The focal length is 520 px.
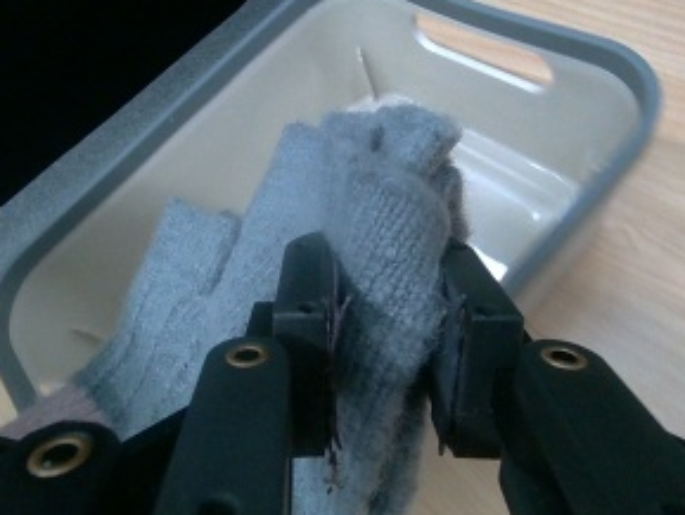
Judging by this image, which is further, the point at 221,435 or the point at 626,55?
the point at 626,55

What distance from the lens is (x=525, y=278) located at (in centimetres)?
17.3

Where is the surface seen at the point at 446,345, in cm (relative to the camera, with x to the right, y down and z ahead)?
(1.7, 1.4, 8.4)

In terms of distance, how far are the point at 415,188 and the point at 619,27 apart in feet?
0.973

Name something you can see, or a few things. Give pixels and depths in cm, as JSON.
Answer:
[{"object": "grey tub", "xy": [581, 53], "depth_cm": 21.1}, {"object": "glove", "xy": [380, 243], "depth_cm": 9.4}]

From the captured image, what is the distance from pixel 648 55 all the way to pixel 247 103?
0.765 ft

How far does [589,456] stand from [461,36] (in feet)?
0.807

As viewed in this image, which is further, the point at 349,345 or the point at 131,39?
the point at 131,39

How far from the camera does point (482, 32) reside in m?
0.238

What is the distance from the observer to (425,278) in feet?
0.299

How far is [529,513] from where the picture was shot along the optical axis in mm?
65

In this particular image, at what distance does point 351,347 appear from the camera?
0.296 ft

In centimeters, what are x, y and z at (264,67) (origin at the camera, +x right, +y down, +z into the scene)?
(-4.4, -10.6, 28.5)

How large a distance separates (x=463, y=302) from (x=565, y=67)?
183mm

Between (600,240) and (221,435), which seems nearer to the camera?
(221,435)

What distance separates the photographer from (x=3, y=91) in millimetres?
984

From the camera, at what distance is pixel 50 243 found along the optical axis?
0.254 m

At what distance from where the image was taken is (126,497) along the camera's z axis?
0.060 m
